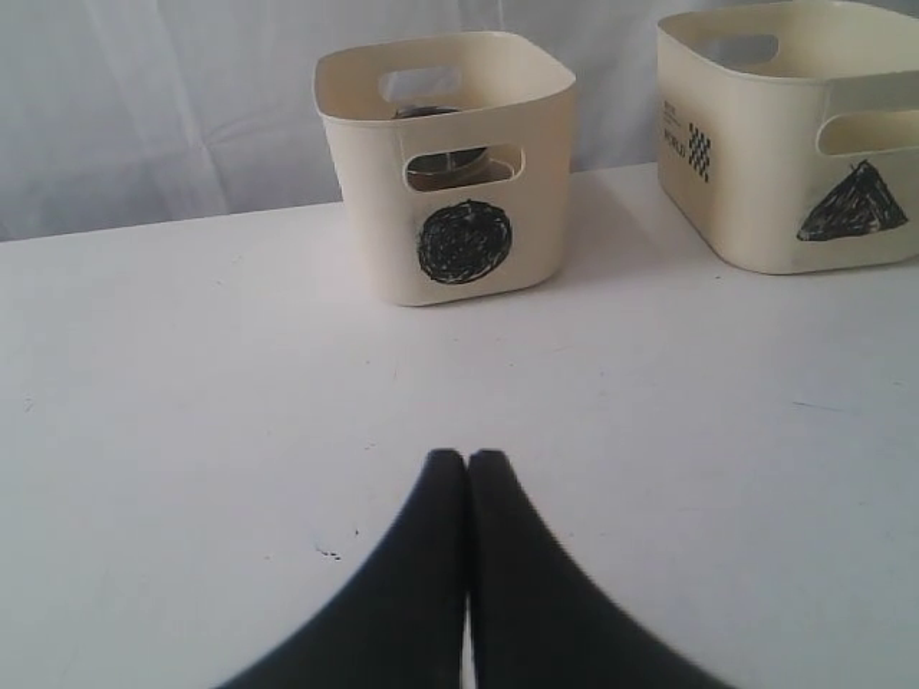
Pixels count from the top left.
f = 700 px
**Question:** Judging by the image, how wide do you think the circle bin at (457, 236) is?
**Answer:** about 0.158 m

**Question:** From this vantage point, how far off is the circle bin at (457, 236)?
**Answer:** about 0.487 m

